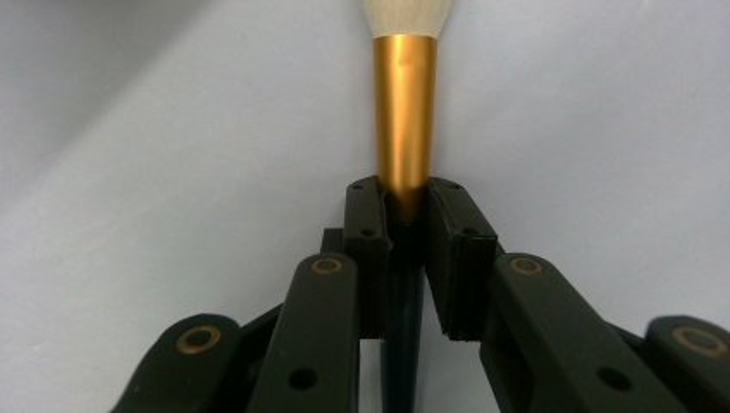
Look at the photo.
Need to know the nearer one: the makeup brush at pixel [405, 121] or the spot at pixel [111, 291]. The makeup brush at pixel [405, 121].
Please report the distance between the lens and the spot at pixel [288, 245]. 114 mm.
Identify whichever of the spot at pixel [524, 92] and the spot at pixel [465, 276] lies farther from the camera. The spot at pixel [524, 92].
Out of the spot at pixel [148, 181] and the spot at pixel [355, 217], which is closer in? The spot at pixel [355, 217].
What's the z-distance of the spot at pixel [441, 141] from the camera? 106 mm.
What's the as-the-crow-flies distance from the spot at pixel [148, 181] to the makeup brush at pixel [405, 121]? 78 mm.
